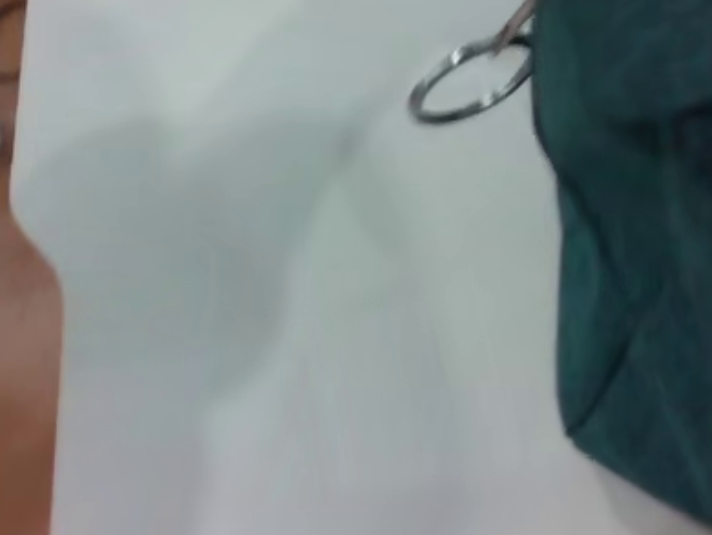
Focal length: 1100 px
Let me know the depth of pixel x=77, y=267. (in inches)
14.9 in.

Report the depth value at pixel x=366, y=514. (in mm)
307 mm.

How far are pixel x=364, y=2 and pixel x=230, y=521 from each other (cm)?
21.5 cm.

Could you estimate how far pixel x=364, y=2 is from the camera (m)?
0.431 m.

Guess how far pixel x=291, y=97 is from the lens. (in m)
0.408 m.

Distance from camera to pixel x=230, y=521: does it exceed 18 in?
No.

